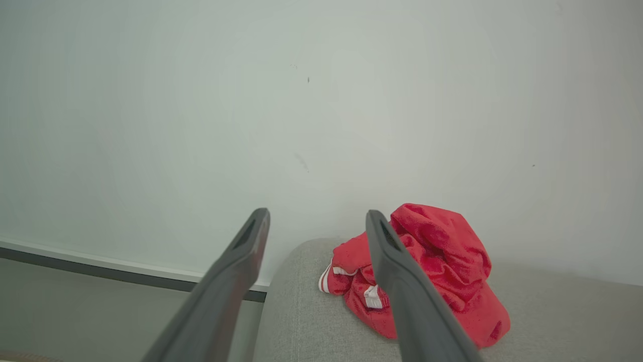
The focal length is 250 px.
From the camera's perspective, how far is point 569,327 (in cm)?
32.6

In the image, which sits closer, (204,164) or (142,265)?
(204,164)

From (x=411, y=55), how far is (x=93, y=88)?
0.619m

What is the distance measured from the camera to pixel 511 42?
449 mm

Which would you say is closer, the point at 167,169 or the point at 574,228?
the point at 167,169

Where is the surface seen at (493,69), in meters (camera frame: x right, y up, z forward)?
(0.345, 0.259, 0.469)

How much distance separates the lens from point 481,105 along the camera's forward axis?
49.7 centimetres

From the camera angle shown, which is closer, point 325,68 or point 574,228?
point 325,68

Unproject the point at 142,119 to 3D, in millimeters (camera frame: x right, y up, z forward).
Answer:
(-359, 164, 486)

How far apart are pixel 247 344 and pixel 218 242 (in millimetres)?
259

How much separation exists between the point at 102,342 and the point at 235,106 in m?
0.590

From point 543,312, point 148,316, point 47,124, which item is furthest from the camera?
point 148,316

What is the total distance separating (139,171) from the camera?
531mm

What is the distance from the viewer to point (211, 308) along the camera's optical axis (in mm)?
63

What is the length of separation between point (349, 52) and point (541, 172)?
53.2 centimetres

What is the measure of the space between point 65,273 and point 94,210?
9.35 inches

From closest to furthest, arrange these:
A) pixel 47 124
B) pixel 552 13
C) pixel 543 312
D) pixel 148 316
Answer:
pixel 543 312 < pixel 552 13 < pixel 47 124 < pixel 148 316

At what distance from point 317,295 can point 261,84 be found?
1.294ft

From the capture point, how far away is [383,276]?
86mm

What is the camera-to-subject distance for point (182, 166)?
53.1 cm

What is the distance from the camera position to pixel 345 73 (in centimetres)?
46.6

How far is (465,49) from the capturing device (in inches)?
17.83

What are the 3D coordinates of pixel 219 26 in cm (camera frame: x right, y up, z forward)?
(-17.9, 31.0, 42.7)
